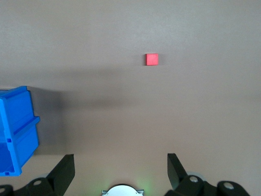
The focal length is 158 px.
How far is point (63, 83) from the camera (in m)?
0.548
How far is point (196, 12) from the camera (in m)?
0.491
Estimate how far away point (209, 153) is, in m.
0.648
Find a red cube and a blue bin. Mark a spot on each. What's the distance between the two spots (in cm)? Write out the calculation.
Red cube: pixel (151, 60), depth ≈ 50.2 cm
Blue bin: pixel (16, 130), depth ≈ 47.0 cm
Offset in the image plane ≈ 46.5 cm
Depth offset = 50.2 - 47.0 = 3.2 cm
Distance = √(offset in the image plane² + depth offset²) = √(46.5² + 3.2²) = 46.6 cm
